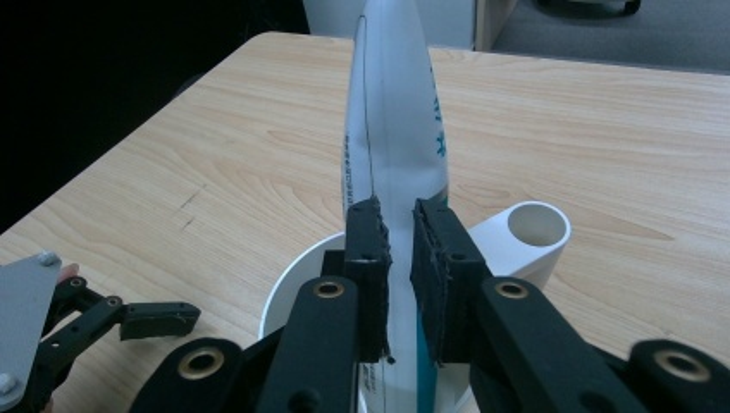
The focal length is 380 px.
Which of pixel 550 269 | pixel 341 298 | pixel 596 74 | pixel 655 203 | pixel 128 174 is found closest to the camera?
pixel 341 298

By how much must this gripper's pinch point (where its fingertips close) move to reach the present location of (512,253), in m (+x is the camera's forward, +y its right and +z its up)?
(0.015, 0.041, -0.010)

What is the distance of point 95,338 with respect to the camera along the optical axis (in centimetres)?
20.5

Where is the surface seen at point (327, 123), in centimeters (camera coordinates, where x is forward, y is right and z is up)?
(35.7, -3.5, 7.9)

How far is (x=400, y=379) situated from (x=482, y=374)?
0.091 ft

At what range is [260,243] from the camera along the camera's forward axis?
0.28 meters

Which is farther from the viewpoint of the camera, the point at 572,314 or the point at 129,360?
the point at 129,360

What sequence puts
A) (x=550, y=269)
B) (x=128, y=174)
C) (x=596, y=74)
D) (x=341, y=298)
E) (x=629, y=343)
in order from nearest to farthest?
1. (x=341, y=298)
2. (x=550, y=269)
3. (x=629, y=343)
4. (x=596, y=74)
5. (x=128, y=174)

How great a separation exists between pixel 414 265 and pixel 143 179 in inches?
13.37

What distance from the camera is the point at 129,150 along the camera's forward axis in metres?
0.39

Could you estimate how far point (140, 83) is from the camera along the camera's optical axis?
1.31m

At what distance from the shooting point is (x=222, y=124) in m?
0.39

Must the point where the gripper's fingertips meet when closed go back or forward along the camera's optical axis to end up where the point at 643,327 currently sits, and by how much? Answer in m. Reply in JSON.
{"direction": "forward", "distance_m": 0.083}

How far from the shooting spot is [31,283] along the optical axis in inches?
5.43

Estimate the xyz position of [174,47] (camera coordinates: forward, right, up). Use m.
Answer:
(1.381, -0.704, 0.590)

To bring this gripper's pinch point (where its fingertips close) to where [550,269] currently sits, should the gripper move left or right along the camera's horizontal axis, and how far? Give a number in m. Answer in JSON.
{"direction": "right", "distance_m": 0.059}

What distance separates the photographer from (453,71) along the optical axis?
37.9 cm

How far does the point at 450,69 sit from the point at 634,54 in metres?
1.28

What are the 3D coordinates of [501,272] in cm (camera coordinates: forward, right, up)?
(12.3, 4.5, -2.2)

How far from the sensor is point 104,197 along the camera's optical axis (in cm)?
34.3

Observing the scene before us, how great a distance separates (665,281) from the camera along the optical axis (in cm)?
20.9

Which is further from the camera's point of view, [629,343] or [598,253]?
[598,253]

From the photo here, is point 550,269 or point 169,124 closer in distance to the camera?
point 550,269

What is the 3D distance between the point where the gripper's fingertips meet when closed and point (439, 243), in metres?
0.03

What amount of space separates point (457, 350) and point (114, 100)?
150.7 cm

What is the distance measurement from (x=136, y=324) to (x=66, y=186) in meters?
0.24

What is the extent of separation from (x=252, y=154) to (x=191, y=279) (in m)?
0.13
